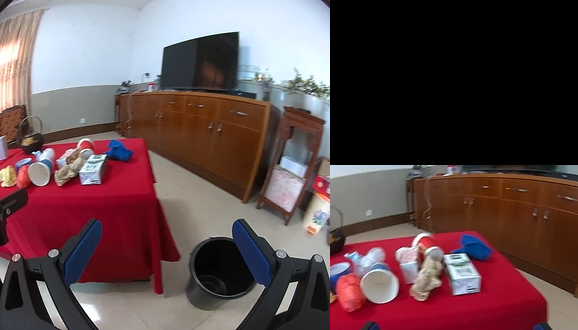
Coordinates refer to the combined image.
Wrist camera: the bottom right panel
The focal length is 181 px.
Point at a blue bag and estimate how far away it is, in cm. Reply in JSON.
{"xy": [472, 247], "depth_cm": 48.6}
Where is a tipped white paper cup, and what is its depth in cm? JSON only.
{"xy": [380, 284], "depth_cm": 32.9}
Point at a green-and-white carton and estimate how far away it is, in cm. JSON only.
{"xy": [461, 273], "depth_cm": 36.0}
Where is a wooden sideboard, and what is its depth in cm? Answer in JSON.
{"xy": [507, 217], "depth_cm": 136.8}
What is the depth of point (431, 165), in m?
2.531
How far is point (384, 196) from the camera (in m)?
2.582
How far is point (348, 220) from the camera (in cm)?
237.7
